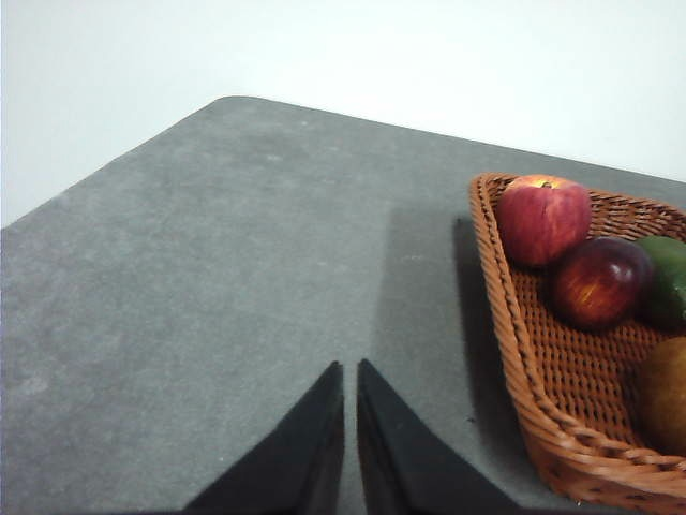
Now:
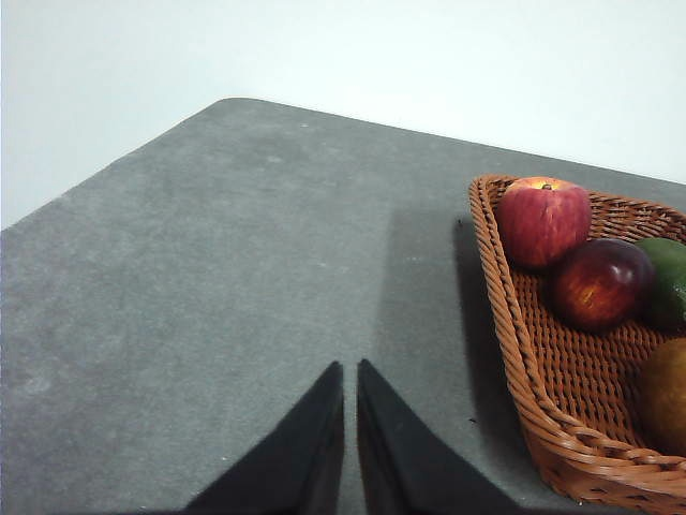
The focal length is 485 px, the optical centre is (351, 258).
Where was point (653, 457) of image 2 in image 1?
[652, 457]
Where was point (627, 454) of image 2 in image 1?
[626, 454]
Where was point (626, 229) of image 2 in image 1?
[626, 227]
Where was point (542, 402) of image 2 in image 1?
[541, 402]
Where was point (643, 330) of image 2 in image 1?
[643, 329]
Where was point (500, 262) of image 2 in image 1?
[499, 261]
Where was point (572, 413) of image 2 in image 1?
[571, 413]
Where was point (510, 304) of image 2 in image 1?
[509, 303]
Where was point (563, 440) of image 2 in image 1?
[561, 440]
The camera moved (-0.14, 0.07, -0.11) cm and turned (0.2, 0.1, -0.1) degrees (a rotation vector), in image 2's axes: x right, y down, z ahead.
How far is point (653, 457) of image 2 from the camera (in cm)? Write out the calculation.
In image 1: (652, 457)
Lens distortion: small
Without the rotation = (652, 457) rotated by (-0.2, -0.1, 0.1) degrees = (651, 459)
Parallax in x = 651 - 653 = -2 px, too small to triangulate
Depth by eye ≈ 19.1 cm
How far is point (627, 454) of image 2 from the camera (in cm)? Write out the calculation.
In image 1: (626, 454)
Lens distortion: small
Without the rotation = (626, 454) rotated by (-0.2, -0.1, 0.1) degrees = (625, 456)
Parallax in x = 625 - 627 = -2 px, too small to triangulate
Depth by eye ≈ 19.1 cm
